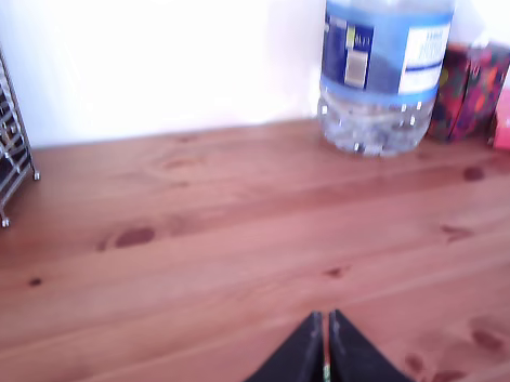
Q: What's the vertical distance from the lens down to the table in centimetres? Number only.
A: 28.8
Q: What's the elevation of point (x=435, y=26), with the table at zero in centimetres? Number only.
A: 16.7
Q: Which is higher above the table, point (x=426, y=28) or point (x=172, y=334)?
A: point (x=426, y=28)
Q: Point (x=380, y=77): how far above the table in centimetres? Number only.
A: 10.8
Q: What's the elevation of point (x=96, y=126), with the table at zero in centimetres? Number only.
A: 2.2
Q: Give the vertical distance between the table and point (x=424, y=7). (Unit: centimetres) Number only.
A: 18.6
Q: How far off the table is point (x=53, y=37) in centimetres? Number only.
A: 13.1
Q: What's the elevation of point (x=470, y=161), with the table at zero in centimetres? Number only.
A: 0.0
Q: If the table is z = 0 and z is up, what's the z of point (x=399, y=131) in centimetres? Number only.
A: 3.5
